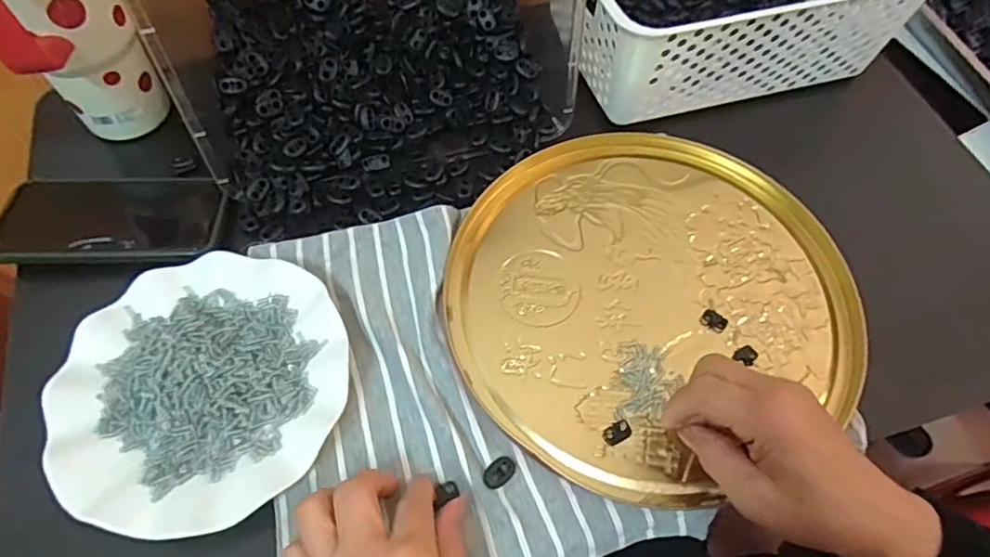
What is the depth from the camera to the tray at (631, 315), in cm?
43.6
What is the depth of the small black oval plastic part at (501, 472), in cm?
37.2
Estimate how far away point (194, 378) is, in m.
0.372
